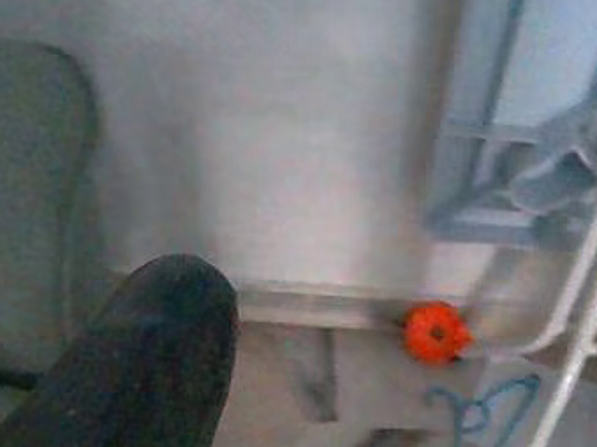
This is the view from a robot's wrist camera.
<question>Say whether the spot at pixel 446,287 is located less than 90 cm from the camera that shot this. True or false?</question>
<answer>False.</answer>
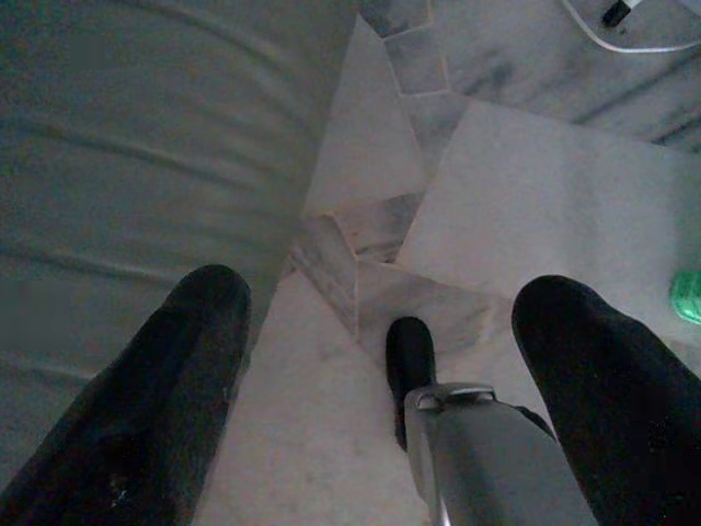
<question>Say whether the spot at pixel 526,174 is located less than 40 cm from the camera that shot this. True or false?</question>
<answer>False.</answer>
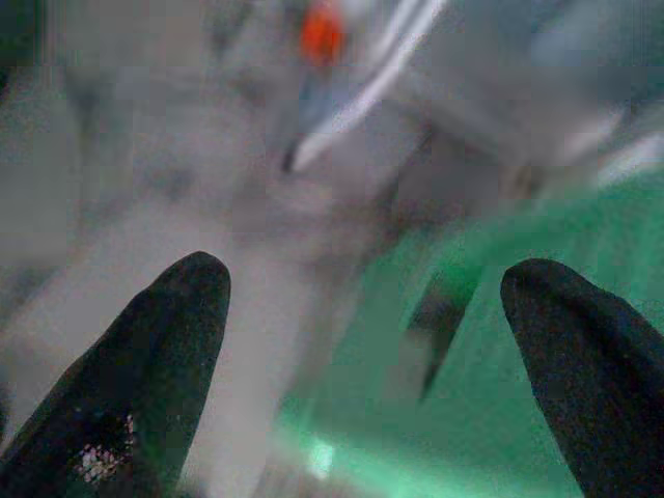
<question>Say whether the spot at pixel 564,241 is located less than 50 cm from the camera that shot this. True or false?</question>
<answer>True.</answer>
